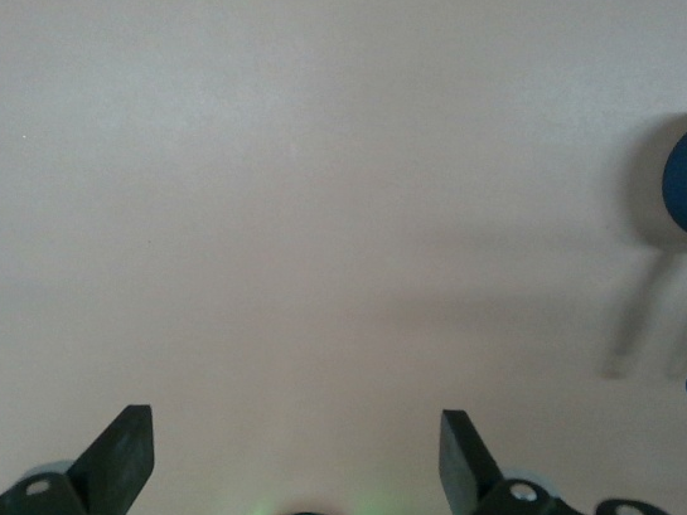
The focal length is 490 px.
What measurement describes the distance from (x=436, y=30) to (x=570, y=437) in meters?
0.57

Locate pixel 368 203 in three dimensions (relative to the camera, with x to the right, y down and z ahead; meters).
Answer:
(0.032, -0.069, 0.628)

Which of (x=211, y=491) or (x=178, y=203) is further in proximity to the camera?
(x=211, y=491)

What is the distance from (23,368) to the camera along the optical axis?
26.48 inches

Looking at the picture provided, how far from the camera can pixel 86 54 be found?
1.941ft

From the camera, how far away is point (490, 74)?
0.60 meters

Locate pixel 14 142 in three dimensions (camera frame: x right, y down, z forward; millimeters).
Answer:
(-425, -148, 612)

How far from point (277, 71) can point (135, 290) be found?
34.4 cm

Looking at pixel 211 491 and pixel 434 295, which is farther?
pixel 211 491

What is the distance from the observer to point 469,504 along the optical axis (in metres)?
0.12

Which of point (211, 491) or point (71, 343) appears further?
point (211, 491)

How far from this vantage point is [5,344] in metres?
0.67

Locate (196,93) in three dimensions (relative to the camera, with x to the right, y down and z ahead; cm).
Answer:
(-18.4, -20.5, 60.1)

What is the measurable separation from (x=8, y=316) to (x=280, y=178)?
0.43m

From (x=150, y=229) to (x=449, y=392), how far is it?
0.46 metres

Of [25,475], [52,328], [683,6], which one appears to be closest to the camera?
[683,6]

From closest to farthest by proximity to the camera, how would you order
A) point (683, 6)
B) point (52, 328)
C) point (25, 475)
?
point (683, 6) < point (52, 328) < point (25, 475)

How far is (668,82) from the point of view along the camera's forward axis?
0.60 metres

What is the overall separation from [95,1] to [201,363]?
1.575 ft

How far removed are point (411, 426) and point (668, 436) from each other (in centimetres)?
35.6

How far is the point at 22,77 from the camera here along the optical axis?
596 mm

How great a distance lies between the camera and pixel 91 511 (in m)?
0.12

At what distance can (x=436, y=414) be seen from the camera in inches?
26.94
